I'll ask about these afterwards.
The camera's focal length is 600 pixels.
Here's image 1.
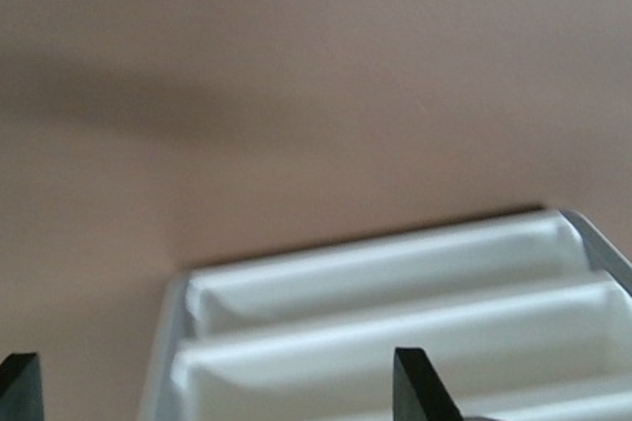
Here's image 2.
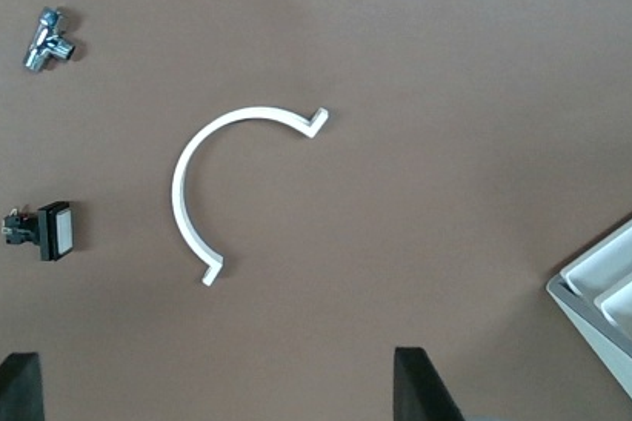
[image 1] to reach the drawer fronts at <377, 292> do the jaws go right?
yes
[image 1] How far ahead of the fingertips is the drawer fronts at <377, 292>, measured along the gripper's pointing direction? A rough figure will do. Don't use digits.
nine inches
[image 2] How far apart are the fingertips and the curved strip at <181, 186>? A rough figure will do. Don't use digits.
sixteen inches
